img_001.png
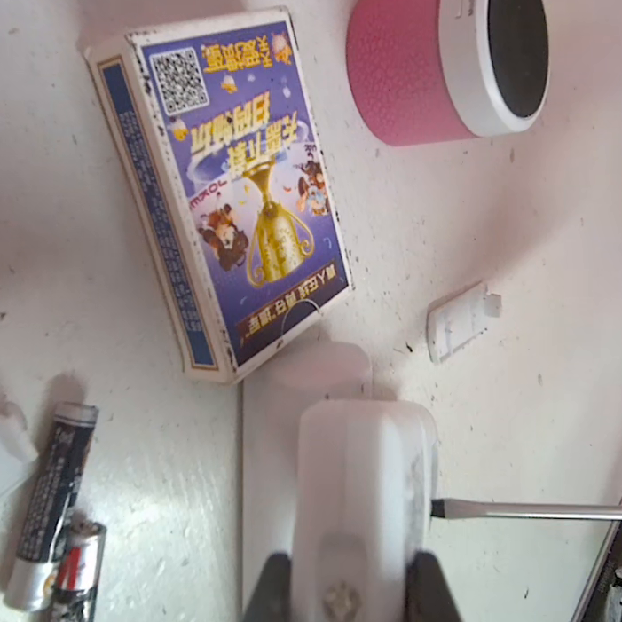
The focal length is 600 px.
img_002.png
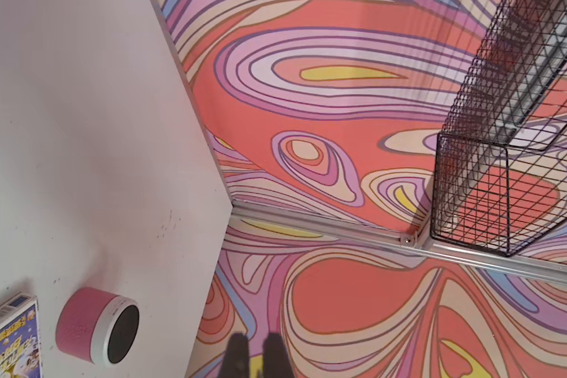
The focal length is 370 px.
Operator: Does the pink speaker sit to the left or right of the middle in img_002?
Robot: left
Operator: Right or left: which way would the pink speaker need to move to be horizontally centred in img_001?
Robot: left
